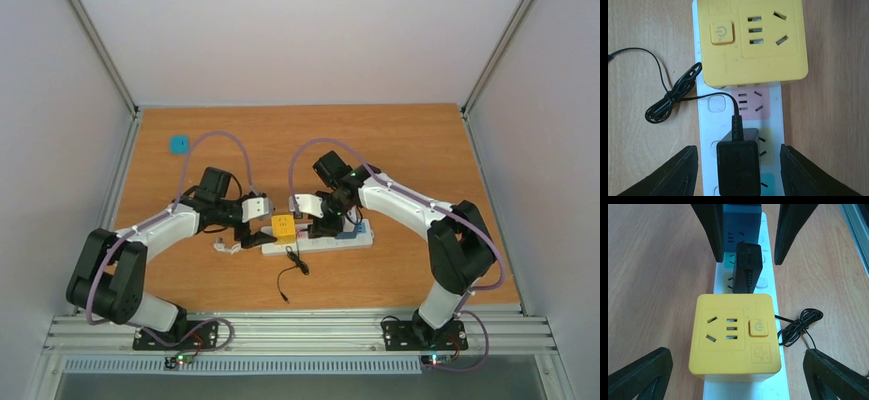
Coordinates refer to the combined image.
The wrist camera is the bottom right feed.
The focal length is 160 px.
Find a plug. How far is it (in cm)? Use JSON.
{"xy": [747, 267], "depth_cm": 15.3}
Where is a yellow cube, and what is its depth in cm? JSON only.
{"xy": [735, 338], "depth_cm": 11.1}
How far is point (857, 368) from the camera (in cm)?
18.1
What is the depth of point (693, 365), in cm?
10.0
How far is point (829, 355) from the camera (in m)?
0.189
